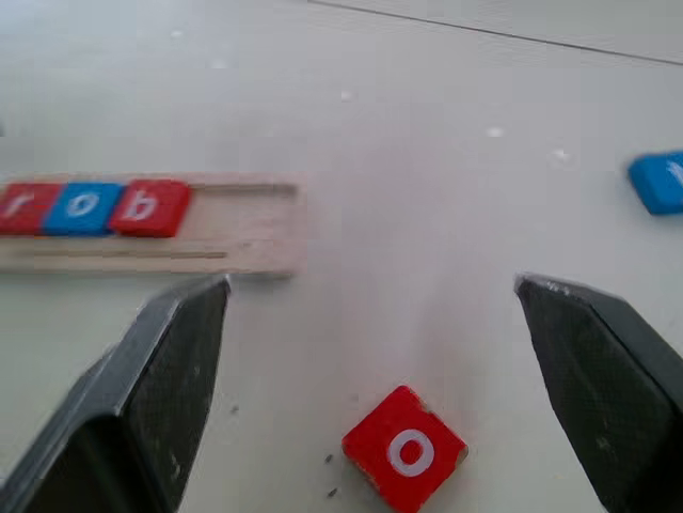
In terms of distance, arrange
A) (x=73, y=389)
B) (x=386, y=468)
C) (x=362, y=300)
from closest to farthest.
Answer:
(x=73, y=389), (x=386, y=468), (x=362, y=300)

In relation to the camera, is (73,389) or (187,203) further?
(187,203)

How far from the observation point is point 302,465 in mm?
143

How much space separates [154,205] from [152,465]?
0.164 meters

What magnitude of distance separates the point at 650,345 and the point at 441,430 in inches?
3.32

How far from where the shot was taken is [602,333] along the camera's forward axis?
6.9cm

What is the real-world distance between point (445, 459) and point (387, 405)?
0.024 meters

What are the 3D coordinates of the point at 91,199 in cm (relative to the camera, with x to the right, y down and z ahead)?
(-12.2, -2.8, 20.9)

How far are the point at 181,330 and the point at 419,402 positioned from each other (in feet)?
0.315

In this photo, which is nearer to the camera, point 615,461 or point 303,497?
point 615,461

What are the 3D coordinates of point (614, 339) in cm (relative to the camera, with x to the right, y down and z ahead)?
(4.4, 1.3, 6.6)

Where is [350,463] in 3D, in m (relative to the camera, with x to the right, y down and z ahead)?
(0.005, 0.071, 0.143)

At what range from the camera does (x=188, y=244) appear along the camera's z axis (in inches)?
7.84

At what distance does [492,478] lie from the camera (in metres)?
0.134

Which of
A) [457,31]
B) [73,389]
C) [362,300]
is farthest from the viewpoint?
[457,31]

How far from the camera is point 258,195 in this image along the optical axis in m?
0.214

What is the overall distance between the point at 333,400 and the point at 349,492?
30 mm

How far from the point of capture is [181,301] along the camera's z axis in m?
0.075

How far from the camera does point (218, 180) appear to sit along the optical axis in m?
0.220

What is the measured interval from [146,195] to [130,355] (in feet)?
0.534

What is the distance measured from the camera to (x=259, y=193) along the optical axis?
215 millimetres

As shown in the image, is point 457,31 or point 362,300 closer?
point 362,300

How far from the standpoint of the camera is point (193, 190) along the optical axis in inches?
8.64
